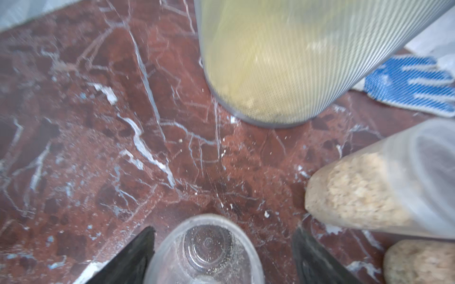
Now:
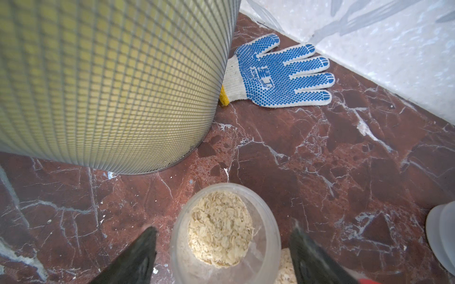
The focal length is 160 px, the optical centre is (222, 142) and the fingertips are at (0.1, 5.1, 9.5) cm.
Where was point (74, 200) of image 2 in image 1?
[201, 130]
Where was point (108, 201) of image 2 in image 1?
[229, 140]
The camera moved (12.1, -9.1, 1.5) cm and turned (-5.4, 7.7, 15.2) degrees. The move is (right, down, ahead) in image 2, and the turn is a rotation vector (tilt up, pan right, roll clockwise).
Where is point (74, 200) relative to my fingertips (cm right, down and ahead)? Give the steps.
Match in image 1: (201, 130)
Lens distortion: small
Without the rotation = (201, 130) rotated by (5.4, -7.7, -15.2) degrees = (174, 123)
Parallax in x = 174 - 74 = 100 px
Pixels from centre = 174 - 222 = -48 px
Depth = (focal length * move right - pixels from centre * move ahead) / parallax = (160 * 12.1 - (-48) * 1.5) / 100 = (1936 - (-72)) / 100 = 2008 / 100 = 20.1 cm
Right of the camera: about -18.7 cm
Down from the camera: about 6.8 cm
Offset = (right, down, depth) - fingertips = (-18.7, 6.8, 20.1) - (0.1, 5.1, 9.5) = (-18.8, 1.7, 10.6) cm
Between the fingers? no
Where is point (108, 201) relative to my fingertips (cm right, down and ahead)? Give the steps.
Match in image 1: (229, 140)
Lens distortion: small
Without the rotation = (229, 140) rotated by (5.4, -7.7, -15.2) degrees = (205, 126)
Parallax in x = 205 - 108 = 97 px
Pixels from centre = 205 - 222 = -17 px
Depth = (focal length * move right - pixels from centre * move ahead) / parallax = (160 * 12.1 - (-17) * 1.5) / 97 = (1936 - (-25.5)) / 97 = 1961.5 / 97 = 20.2 cm
Right of the camera: about -14.3 cm
Down from the camera: about 6.9 cm
Offset = (right, down, depth) - fingertips = (-14.3, 6.9, 20.2) - (0.1, 5.1, 9.5) = (-14.4, 1.8, 10.7) cm
Between the fingers? no
